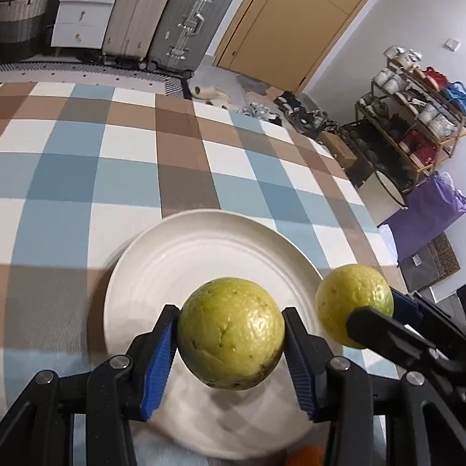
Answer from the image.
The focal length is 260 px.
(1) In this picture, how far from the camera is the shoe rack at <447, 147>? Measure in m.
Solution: Roughly 1.200 metres from the viewpoint.
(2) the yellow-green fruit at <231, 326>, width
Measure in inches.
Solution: I'd estimate 1.8 inches.
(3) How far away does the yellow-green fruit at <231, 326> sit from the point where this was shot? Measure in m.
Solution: It's about 0.100 metres away.
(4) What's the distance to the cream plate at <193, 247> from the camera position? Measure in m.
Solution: Its depth is about 0.251 metres.
